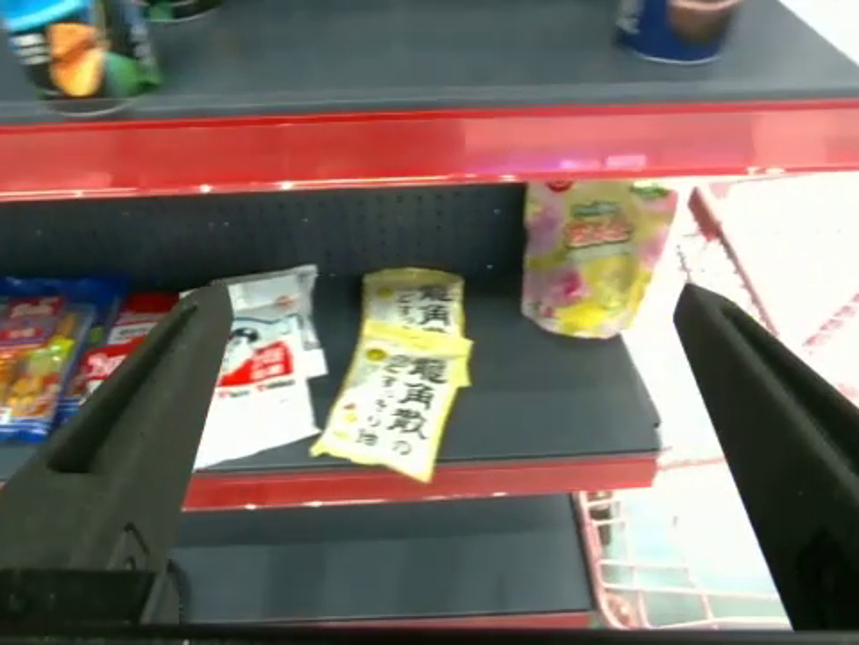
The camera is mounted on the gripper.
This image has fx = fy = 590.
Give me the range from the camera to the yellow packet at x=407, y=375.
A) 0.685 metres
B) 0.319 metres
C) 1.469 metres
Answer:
A) 0.685 metres
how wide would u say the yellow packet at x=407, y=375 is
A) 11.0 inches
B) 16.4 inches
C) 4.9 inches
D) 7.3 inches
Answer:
C) 4.9 inches
